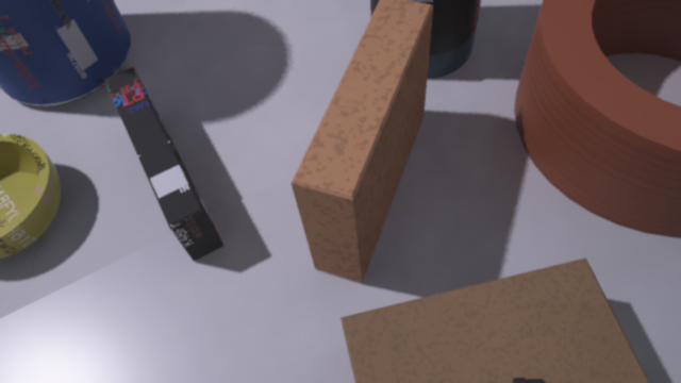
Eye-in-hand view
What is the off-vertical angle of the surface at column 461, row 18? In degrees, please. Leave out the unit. 0
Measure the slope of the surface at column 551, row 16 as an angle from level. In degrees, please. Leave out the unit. 0
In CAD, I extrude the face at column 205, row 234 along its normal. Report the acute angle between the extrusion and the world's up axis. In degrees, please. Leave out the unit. 90
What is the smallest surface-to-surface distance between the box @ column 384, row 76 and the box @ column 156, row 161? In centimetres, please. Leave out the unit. 3.7
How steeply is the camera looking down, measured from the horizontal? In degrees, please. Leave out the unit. 58
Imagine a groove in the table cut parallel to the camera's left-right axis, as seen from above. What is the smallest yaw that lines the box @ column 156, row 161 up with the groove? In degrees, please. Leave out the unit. 61
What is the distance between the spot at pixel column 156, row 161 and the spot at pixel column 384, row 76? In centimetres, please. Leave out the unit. 8.9
